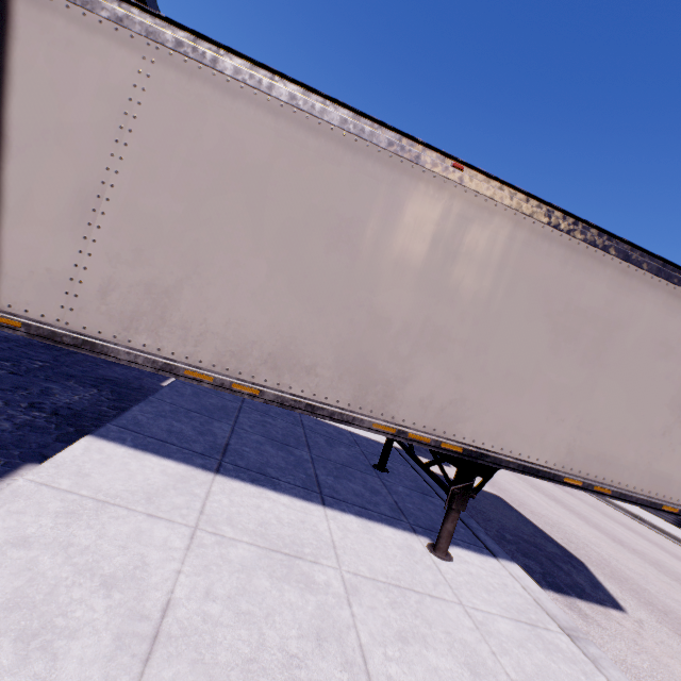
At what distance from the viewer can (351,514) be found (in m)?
3.95

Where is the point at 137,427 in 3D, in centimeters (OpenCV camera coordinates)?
(-227, 97, 381)

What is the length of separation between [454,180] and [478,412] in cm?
240

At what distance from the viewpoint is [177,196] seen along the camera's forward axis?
293 centimetres

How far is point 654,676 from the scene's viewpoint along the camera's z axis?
12.7 feet

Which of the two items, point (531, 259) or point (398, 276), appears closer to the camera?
point (398, 276)

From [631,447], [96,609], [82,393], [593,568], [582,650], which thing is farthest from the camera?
[593,568]

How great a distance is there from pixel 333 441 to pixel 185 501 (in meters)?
3.93

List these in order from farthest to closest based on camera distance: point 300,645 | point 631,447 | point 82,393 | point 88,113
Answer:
point 82,393 → point 631,447 → point 88,113 → point 300,645

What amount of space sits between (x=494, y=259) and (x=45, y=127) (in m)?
4.13

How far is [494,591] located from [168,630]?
3.34 m

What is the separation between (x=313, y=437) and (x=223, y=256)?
4.11m

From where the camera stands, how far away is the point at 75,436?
4086mm

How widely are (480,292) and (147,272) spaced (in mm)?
3177

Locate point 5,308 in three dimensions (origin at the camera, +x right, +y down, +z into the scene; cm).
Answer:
(-270, -26, 274)

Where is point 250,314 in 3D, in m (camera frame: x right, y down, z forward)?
(-0.82, -0.24, 3.12)

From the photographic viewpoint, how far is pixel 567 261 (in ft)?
12.2

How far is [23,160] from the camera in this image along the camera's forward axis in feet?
8.86

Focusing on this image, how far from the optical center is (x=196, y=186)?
9.70ft

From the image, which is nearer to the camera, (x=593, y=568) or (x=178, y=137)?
(x=178, y=137)

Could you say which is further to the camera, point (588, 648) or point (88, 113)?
point (588, 648)

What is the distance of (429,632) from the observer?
2.61 metres

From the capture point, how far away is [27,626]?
1.55 meters
